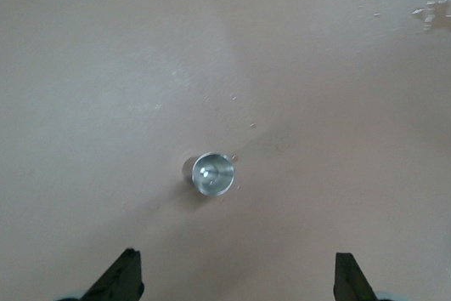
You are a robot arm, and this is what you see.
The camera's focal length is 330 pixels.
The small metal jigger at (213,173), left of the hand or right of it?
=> Left
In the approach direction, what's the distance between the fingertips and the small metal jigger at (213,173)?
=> 0.212 m
